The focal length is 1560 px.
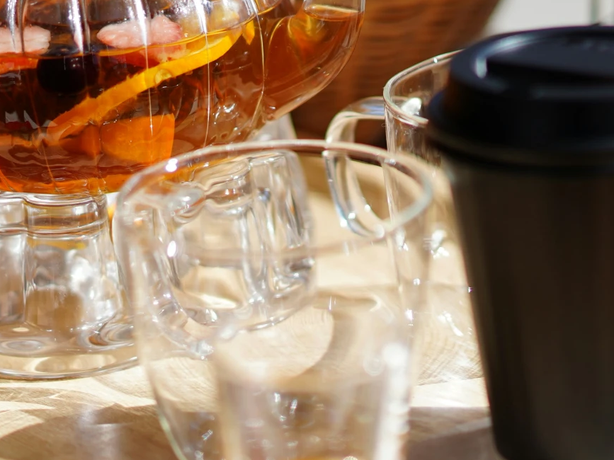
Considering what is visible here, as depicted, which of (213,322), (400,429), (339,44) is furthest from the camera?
(339,44)

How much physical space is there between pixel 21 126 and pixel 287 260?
0.43ft

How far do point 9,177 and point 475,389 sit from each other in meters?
0.19

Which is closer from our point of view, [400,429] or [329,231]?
[400,429]

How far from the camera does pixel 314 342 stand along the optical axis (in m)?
0.49

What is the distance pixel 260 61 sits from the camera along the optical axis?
0.60 meters

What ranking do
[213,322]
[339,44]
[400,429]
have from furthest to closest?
1. [339,44]
2. [213,322]
3. [400,429]

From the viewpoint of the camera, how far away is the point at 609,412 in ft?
1.58

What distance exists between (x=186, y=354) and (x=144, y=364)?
2 cm

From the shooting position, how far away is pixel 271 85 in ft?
2.01

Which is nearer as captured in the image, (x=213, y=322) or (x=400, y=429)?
(x=400, y=429)

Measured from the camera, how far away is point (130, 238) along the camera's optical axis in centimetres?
47

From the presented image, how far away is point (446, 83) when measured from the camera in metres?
0.47

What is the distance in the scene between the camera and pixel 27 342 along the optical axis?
2.02 feet

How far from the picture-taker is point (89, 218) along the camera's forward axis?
2.04 ft

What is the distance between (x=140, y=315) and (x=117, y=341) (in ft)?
0.47

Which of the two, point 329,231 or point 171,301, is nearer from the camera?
point 171,301

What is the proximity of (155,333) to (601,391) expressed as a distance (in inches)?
5.4

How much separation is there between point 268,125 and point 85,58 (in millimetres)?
123

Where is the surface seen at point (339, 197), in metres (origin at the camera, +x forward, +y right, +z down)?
(0.53, 0.01, -0.01)

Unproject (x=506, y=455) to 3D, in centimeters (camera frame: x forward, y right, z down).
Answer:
(51, 6, 7)

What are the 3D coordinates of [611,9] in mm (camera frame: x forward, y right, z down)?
(1108, 217, -158)

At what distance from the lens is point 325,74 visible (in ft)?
2.04
